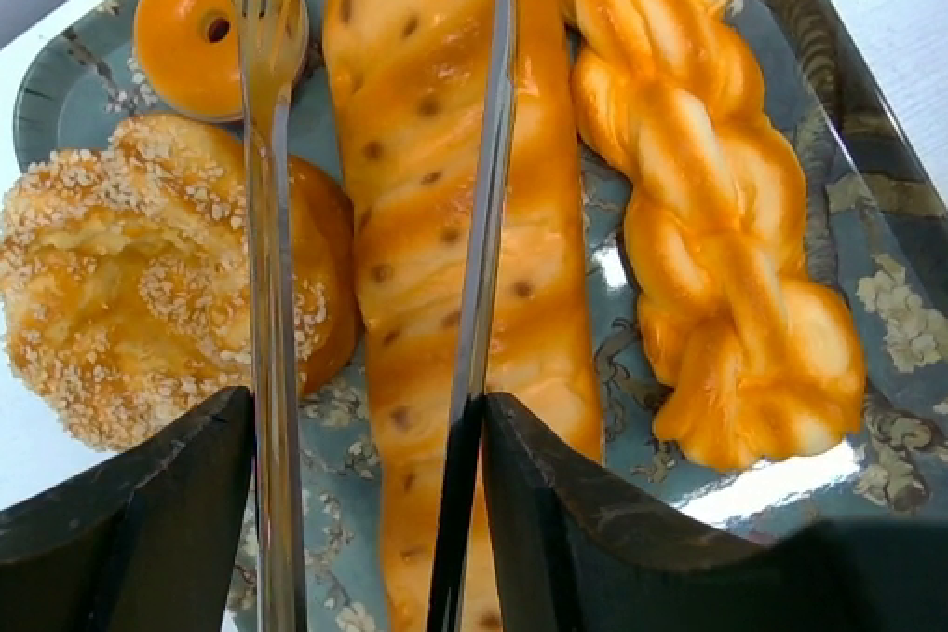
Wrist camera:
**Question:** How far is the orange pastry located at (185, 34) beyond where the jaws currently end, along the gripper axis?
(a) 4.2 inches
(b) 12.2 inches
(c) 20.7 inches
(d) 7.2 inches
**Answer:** d

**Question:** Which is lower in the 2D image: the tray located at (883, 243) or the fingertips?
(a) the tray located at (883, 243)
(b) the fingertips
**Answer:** b

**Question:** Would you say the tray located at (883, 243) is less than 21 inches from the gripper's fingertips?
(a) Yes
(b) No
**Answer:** a

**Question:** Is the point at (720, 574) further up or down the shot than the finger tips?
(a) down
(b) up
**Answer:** a

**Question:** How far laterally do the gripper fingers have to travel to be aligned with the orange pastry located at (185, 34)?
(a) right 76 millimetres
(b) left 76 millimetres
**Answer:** b

